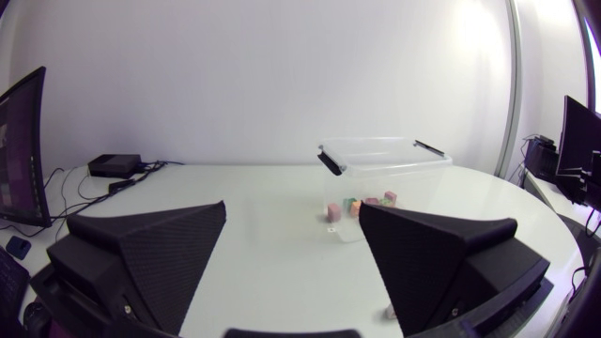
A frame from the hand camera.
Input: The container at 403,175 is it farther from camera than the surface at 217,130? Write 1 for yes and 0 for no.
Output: 0
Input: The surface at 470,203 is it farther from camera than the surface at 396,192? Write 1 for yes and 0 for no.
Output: 1
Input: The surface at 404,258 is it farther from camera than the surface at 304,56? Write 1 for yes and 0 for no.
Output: 0
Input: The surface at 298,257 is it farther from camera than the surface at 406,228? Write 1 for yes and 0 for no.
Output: 1
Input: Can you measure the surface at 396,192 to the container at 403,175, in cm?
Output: 4.3
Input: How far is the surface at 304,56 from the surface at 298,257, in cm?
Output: 61.7
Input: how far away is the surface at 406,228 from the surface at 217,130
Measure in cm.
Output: 75.7
